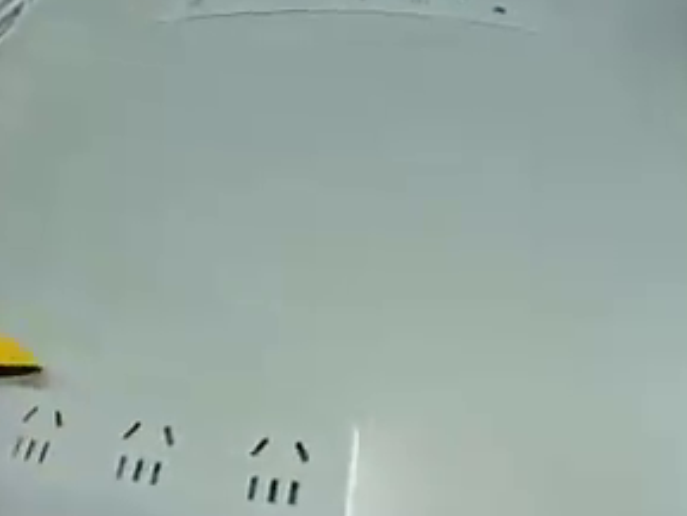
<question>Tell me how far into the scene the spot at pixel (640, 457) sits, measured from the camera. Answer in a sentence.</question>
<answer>Looking through the camera, the spot at pixel (640, 457) is about 17.2cm away.</answer>
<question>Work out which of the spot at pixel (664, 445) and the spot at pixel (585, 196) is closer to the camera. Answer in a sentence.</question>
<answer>Looking at the spot at pixel (664, 445) and the spot at pixel (585, 196), what sits nearer the lens is the spot at pixel (664, 445).</answer>
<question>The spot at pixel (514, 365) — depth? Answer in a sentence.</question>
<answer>In this image, the depth of the spot at pixel (514, 365) is roughly 19.3cm.</answer>
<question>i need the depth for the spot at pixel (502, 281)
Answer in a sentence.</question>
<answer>Measured from the camera, the spot at pixel (502, 281) is 21.3cm away.</answer>
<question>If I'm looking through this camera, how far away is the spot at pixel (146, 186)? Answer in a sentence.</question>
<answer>Looking through the camera, the spot at pixel (146, 186) is about 24.4cm away.</answer>
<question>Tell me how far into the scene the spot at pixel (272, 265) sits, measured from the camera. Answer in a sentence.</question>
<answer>From the lens, the spot at pixel (272, 265) is about 21.6cm away.</answer>
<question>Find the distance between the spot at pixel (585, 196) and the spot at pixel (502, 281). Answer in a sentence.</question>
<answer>The spot at pixel (502, 281) lies at a distance from the spot at pixel (585, 196) of about 7.9cm.</answer>
